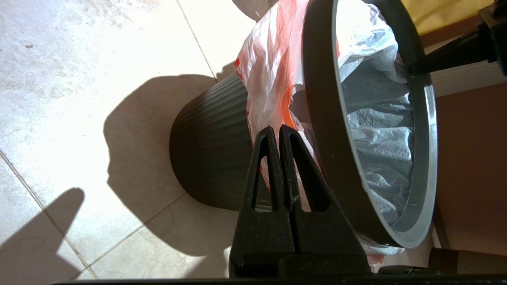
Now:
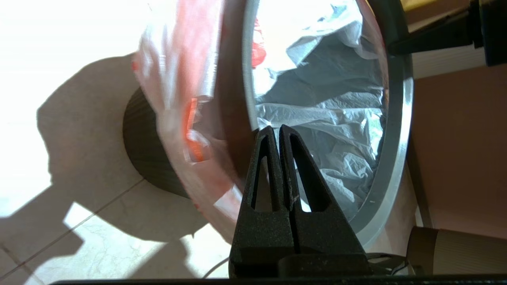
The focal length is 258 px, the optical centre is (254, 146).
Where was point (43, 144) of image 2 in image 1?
[108, 155]
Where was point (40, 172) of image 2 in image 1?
[105, 180]
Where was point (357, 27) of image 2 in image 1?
[393, 52]
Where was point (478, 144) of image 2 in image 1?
[490, 162]
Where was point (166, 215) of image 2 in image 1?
[208, 226]
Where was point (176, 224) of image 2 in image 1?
[217, 236]
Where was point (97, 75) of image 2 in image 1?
[153, 95]
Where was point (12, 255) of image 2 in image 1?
[81, 257]
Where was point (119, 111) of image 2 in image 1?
[169, 127]
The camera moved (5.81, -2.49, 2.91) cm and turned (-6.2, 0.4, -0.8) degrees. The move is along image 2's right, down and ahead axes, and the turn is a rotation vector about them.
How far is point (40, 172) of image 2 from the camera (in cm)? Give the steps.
Same point in image 1: (105, 180)
Lens distortion: small
With the camera's turn undone = (105, 180) rotated by (6.2, -0.4, 0.8) degrees = (104, 150)
Shift in x = 104 - 40 = 64 px
Pixels from centre = 104 - 254 = -150 px
Depth = (focal length * move right - pixels from centre * move ahead) / shift = (258 * 5.81 - (-150) * 2.91) / 64 = (1498.98 - (-436.5)) / 64 = 1935.48 / 64 = 30.2 cm
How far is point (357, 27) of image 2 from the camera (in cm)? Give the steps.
Same point in image 1: (393, 52)
Lens distortion: small
With the camera's turn undone = (393, 52) rotated by (6.2, -0.4, 0.8) degrees = (399, 21)
Shift in x = 399 - 357 = 42 px
Pixels from centre = 399 - 254 = 145 px
Depth = (focal length * move right - pixels from centre * move ahead) / shift = (258 * 5.81 - 145 * 2.91) / 42 = (1498.98 - 421.95) / 42 = 1077.03 / 42 = 25.6 cm
